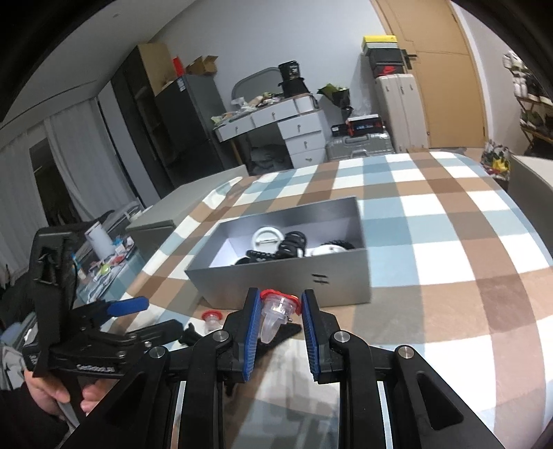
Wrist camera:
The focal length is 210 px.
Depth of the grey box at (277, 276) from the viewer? about 182 mm
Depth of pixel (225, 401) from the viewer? about 138 mm
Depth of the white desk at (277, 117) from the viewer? about 1529 mm
